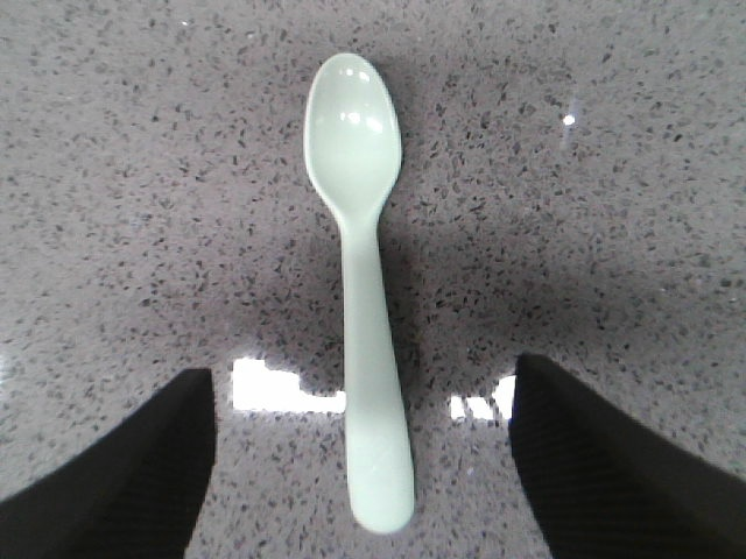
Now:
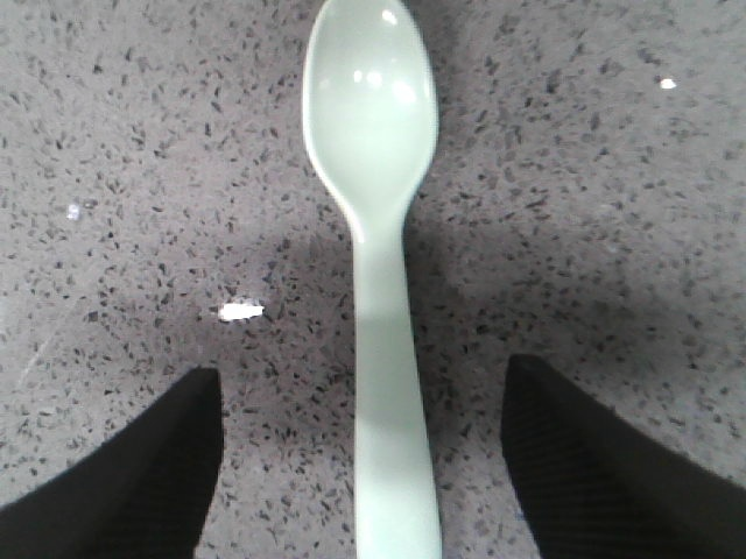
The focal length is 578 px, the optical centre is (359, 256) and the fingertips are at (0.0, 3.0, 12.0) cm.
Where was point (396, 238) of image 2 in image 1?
[373, 235]
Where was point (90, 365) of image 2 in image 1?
[142, 340]
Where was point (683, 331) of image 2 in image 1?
[591, 301]
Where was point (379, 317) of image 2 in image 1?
[362, 297]
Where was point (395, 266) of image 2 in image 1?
[373, 257]
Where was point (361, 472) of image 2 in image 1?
[350, 424]
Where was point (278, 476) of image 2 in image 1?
[286, 425]
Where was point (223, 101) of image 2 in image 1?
[246, 140]
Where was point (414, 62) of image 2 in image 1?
[383, 106]
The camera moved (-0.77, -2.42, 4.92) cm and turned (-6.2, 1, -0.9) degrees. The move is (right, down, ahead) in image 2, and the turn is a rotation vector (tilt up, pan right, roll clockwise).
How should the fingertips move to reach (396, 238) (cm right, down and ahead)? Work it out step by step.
In image 1: (373, 235)
Lens distortion: small
Without the rotation = (373, 235) rotated by (6.2, -1, 0.9) degrees = (364, 172)
Shift in y = 172 - 238 = -66 px
Pixels from centre = 172 - 256 = -84 px
Depth = (focal length * move down - pixels from centre * move ahead) / shift = (578 * (-2.42) - (-84) * 4.92) / (-66) = (-1398.76 - (-413.28)) / (-66) = -985.48 / (-66) = 14.9 cm
Right of the camera = (x - centre x) * depth / focal length = (396 - 359) * 14.9 / 578 = 1.0 cm
Down from the camera = (y - centre y) * depth / focal length = (238 - 256) * 14.9 / 578 = -0.5 cm
Offset = (right, down, depth) - fingertips = (1.0, -0.5, 14.9) - (0.0, 3.0, 12.0) = (1.0, -3.5, 2.9) cm
Between the fingers? no
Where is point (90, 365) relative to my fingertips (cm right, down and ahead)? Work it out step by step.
In image 1: (142, 340)
Lens distortion: small
Without the rotation = (142, 340) rotated by (6.2, -1, 0.9) degrees = (132, 274)
Shift in y = 274 - 365 = -91 px
Pixels from centre = 274 - 256 = 18 px
Depth = (focal length * move down - pixels from centre * move ahead) / shift = (578 * (-2.42) - 18 * 4.92) / (-91) = (-1398.76 - 88.56) / (-91) = -1487.32 / (-91) = 16.3 cm
Right of the camera = (x - centre x) * depth / focal length = (90 - 359) * 16.3 / 578 = -7.6 cm
Down from the camera = (y - centre y) * depth / focal length = (365 - 256) * 16.3 / 578 = 3.1 cm
Offset = (right, down, depth) - fingertips = (-7.6, 3.1, 16.3) - (0.0, 3.0, 12.0) = (-7.6, 0.1, 4.3) cm
Between the fingers? no
